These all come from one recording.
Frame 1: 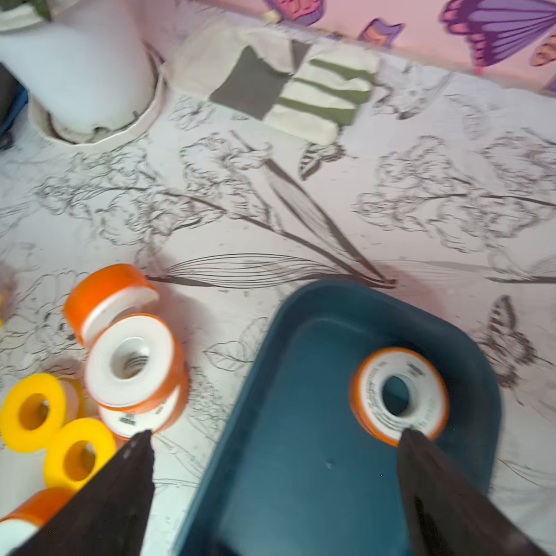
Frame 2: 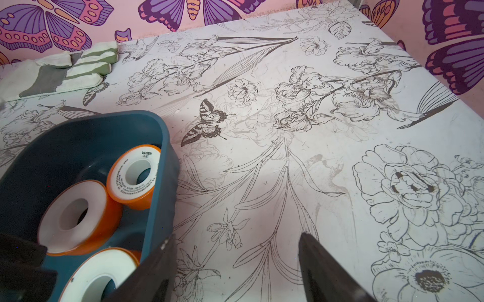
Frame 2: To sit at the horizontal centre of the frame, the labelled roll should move right.
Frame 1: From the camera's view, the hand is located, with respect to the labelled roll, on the right.
